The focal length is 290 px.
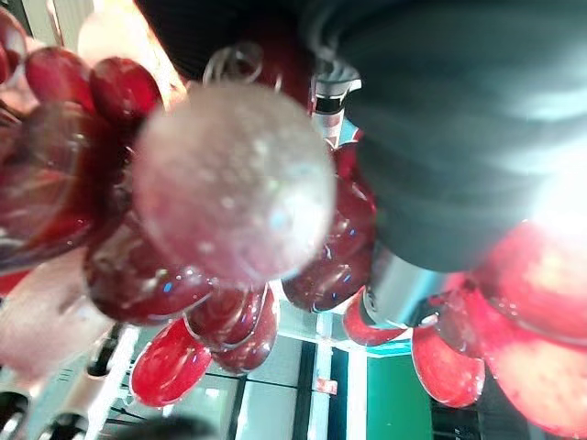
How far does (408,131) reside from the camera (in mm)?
49

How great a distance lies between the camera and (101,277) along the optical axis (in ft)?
0.209

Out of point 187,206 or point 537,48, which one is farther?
point 187,206

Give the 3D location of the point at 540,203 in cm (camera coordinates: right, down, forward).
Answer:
(4.3, -0.6, 5.1)

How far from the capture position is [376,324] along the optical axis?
8.4 centimetres

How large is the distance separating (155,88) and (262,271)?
2.28 inches

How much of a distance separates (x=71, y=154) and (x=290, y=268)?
0.054m

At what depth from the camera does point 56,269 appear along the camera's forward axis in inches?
2.74

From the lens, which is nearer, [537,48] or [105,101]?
[537,48]

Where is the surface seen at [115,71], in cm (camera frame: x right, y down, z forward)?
(-4.5, -4.1, 7.0)

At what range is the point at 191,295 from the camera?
6.7 centimetres

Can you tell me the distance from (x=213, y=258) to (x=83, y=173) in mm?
36

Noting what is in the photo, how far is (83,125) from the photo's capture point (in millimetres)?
65

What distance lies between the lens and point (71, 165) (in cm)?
6.4

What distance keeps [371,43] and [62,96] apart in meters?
0.072

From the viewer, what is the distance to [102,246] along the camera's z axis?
0.065 metres

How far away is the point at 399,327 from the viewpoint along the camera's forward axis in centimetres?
8.2

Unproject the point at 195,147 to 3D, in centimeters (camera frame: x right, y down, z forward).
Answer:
(-2.0, -1.8, 5.7)

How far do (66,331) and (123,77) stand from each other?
0.063m

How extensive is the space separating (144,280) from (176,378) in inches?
2.10
